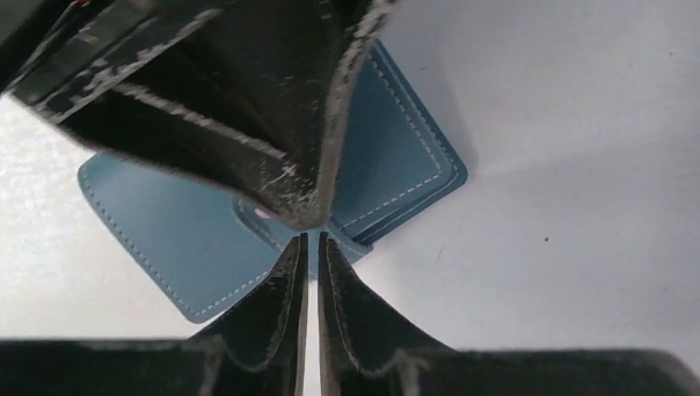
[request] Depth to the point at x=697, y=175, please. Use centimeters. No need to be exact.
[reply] 18 centimeters
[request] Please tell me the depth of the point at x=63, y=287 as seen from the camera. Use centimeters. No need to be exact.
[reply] 19 centimeters
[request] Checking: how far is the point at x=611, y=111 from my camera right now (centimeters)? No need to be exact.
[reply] 17 centimeters
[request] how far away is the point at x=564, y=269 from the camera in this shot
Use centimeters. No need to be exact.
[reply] 19 centimeters
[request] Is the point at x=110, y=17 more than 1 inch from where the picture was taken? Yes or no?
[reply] yes
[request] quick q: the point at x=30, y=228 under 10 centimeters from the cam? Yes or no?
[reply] no
